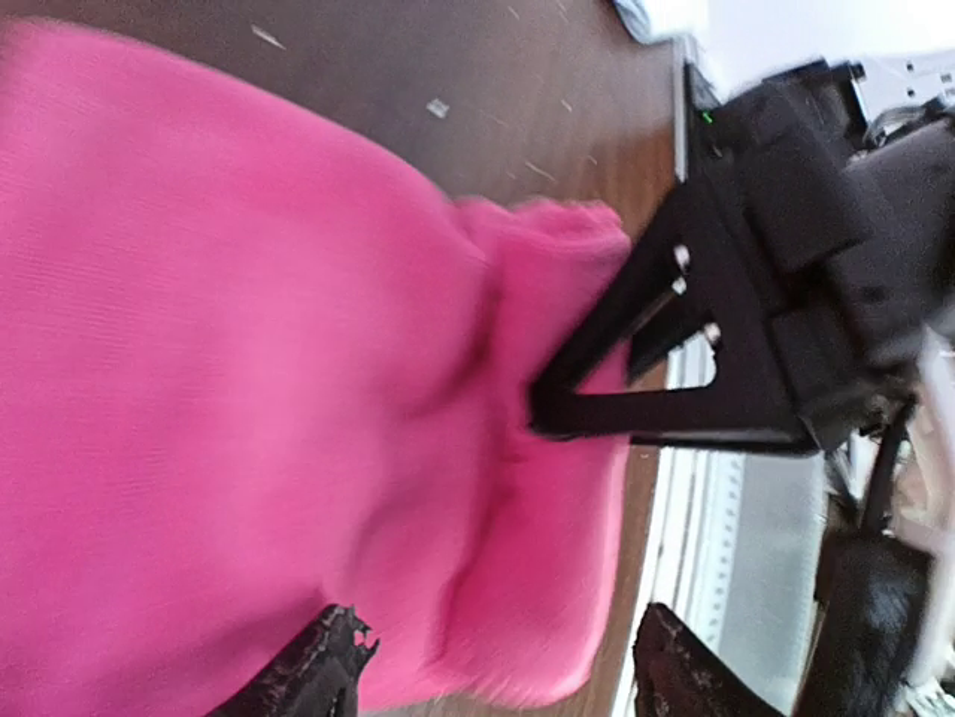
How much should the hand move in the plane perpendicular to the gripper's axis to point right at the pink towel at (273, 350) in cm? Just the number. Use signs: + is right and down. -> -5.4, -4.5
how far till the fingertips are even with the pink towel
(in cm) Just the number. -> 4.3
